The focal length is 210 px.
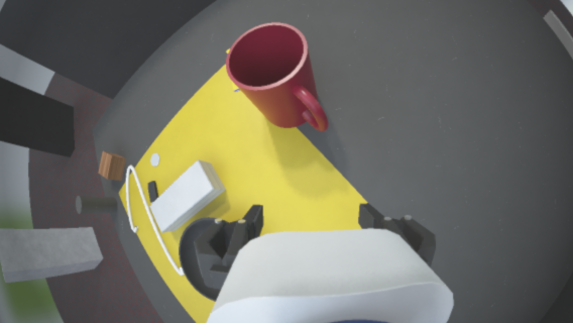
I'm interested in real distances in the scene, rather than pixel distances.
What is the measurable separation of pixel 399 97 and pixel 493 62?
0.713 feet

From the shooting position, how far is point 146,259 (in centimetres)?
28.8

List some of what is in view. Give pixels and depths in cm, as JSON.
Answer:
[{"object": "mug", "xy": [270, 65], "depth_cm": 23.5}, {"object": "block", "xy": [187, 196], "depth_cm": 24.6}, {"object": "coin", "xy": [155, 159], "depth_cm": 30.4}, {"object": "USB stick", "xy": [152, 191], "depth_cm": 29.1}]

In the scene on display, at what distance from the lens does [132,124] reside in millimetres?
335

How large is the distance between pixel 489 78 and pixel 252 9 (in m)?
0.42

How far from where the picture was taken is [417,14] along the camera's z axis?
24.6 cm

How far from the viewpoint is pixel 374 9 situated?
0.862 ft

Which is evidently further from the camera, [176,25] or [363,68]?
[176,25]

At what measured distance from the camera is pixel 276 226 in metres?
0.25

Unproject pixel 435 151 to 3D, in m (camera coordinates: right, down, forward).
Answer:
(0.183, -0.011, 0.219)

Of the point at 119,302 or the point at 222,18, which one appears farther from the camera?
the point at 119,302

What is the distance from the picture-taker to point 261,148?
267 millimetres

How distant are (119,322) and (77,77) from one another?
185.0 centimetres

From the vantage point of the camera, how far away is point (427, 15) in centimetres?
24.2

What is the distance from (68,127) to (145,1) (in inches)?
84.23

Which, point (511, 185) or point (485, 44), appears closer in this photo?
point (511, 185)

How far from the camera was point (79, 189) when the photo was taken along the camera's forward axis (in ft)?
4.17

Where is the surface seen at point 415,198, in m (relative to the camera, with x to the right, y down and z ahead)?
(0.151, 0.044, 0.218)
